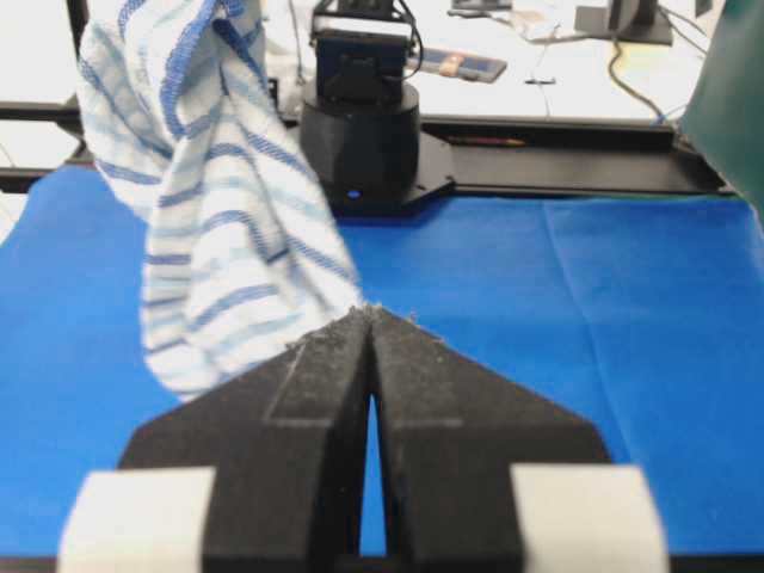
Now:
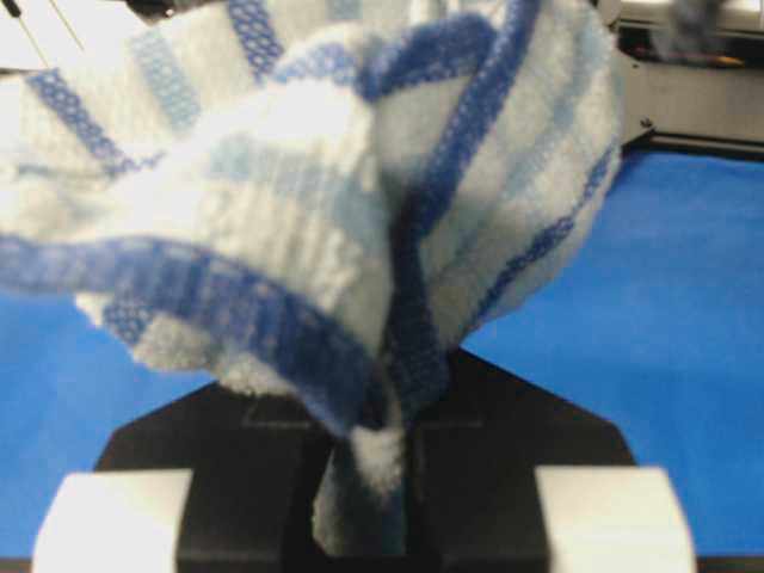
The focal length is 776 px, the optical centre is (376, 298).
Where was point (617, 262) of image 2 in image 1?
[429, 262]
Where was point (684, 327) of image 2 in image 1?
[473, 296]
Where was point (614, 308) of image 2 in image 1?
[425, 289]
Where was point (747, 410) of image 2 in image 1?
[514, 338]
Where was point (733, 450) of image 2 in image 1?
[503, 360]
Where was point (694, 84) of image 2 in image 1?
[489, 156]
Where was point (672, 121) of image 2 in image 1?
[472, 179]
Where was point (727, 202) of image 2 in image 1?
[507, 223]
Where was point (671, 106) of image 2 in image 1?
[472, 170]
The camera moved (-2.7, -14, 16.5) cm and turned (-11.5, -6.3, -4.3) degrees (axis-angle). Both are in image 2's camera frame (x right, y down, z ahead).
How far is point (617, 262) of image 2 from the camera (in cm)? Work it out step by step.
Same point in image 1: (429, 262)
Lens distortion: small
With the camera's turn undone = (429, 262) rotated by (11.5, 6.3, 4.3) degrees = (528, 108)
Disparity in y = 108 - 262 = -154 px
Pixels from centre = 108 - 298 = -190 px
Depth = (focal length · move down - pixels from centre · move ahead) / disparity = (776 · (-14) - (-190) · 16.5) / (-154) = (-10864 - (-3135)) / (-154) = -7729 / (-154) = 50.2 cm
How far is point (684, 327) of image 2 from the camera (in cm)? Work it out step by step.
Same point in image 1: (473, 296)
Lens distortion: small
With the camera's turn undone = (473, 296) rotated by (11.5, 6.3, 4.3) degrees = (570, 147)
Disparity in y = 147 - 327 = -180 px
Pixels from centre = 147 - 298 = -151 px
Depth = (focal length · move down - pixels from centre · move ahead) / disparity = (776 · (-14) - (-151) · 16.5) / (-180) = (-10864 - (-2491.5)) / (-180) = -8372.5 / (-180) = 46.5 cm
